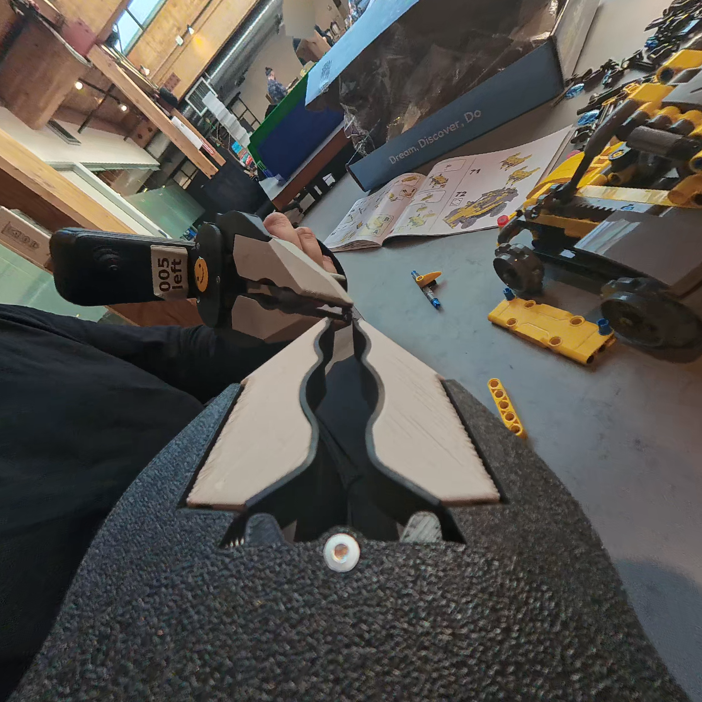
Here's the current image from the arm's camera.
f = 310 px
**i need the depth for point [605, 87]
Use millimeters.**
~308 millimetres

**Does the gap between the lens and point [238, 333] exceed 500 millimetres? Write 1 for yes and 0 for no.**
0

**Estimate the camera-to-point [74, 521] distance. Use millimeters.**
~211 millimetres

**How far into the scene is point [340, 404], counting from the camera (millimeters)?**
~457 millimetres

